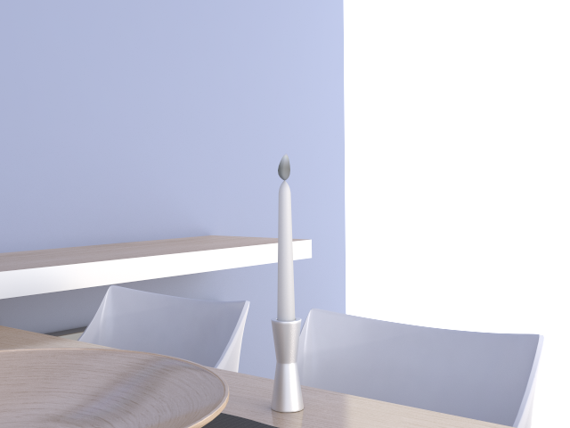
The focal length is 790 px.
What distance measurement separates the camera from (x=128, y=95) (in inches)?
103

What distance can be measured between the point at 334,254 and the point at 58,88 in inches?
62.8

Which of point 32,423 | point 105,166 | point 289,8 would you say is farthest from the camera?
point 289,8

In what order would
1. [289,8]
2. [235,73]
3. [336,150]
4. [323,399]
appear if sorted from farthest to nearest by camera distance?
[336,150] > [289,8] > [235,73] > [323,399]

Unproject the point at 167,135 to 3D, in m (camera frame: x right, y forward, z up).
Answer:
(-0.41, 2.75, 0.28)

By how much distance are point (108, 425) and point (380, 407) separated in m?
0.38

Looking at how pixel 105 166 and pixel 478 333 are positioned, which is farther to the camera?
pixel 105 166

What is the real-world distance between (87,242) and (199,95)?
0.73 m

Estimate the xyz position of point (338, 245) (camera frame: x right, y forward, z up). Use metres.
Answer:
(0.24, 3.59, -0.14)

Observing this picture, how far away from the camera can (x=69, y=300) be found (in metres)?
2.43

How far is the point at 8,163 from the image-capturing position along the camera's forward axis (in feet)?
7.39

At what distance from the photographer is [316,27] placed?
3436 mm

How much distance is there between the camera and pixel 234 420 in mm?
1014

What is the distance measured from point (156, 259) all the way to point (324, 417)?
114 centimetres

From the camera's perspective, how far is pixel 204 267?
2249 mm

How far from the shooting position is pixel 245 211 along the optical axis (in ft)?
10.1

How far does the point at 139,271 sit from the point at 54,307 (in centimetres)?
48

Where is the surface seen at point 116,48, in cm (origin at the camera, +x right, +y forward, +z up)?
(-55, 257, 54)

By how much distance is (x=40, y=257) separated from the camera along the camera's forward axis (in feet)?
6.84

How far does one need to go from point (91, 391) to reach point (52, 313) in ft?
4.80

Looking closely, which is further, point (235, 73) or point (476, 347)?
point (235, 73)

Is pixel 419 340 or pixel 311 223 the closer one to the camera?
pixel 419 340

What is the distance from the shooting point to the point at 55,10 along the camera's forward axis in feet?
7.81
